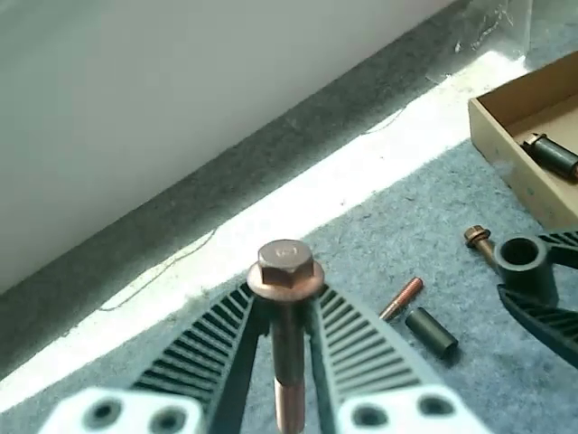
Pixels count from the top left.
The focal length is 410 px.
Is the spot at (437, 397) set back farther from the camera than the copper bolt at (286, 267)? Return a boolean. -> False
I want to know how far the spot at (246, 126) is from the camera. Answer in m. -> 0.513 m.
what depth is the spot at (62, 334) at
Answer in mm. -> 440 mm.
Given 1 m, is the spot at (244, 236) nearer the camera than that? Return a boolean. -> True
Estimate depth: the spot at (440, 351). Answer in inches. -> 11.0 in.
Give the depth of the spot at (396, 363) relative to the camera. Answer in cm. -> 8.3 cm.
